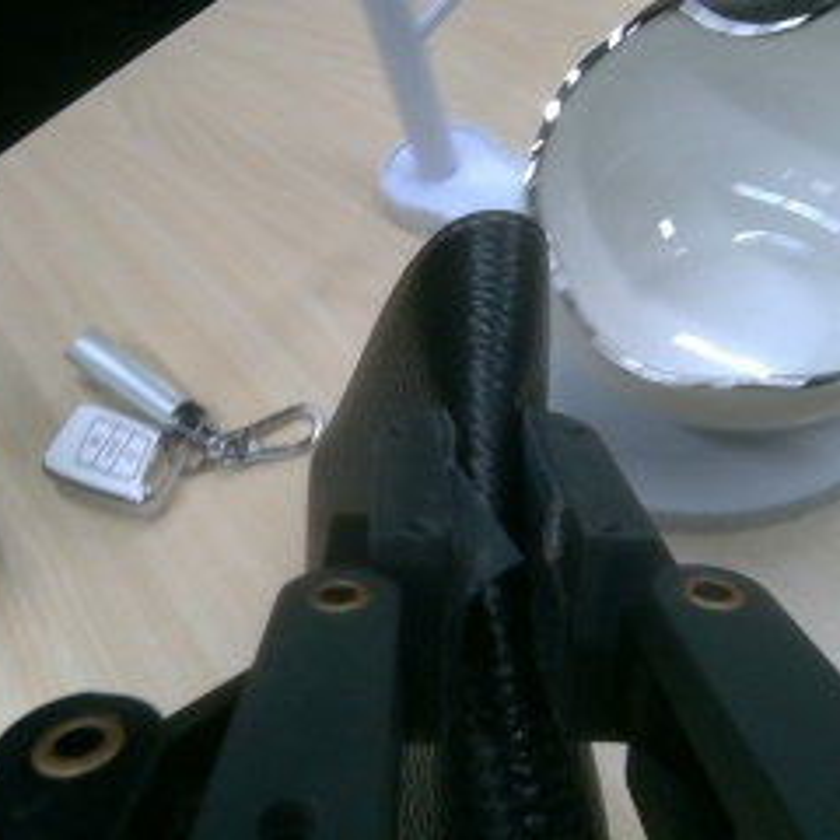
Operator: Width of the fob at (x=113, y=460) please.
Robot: 3.7 cm
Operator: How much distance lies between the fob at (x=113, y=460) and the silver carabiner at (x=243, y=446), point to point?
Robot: 5.4 cm
